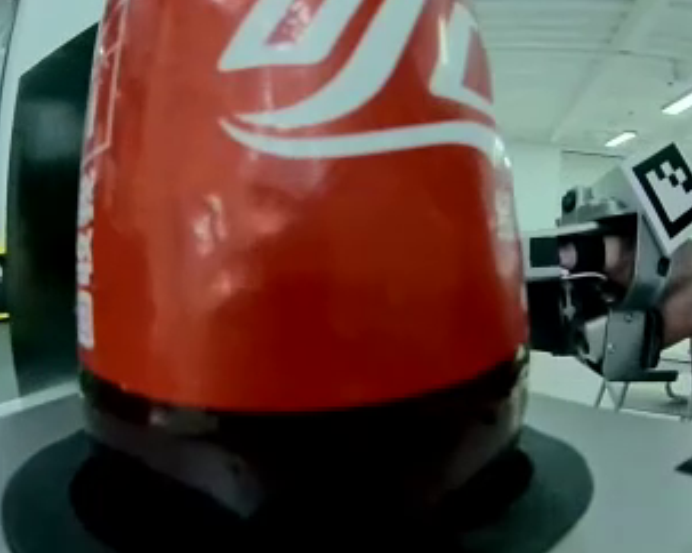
Q1. Of the point at column 535, row 81 and the point at column 42, row 39, which sits deeper in the scene?
A1. The point at column 535, row 81

Q2. The point at column 565, row 33 — depth? No need to be exact.
A2. About 7 ft

Q3. Which one is closer to the lens, the point at column 590, row 99 or the point at column 37, row 53, in this image?
A3. The point at column 37, row 53

Q4. Please compare the point at column 567, row 99 and the point at column 480, row 5 and say which is nearer to the camera.
A4. The point at column 480, row 5

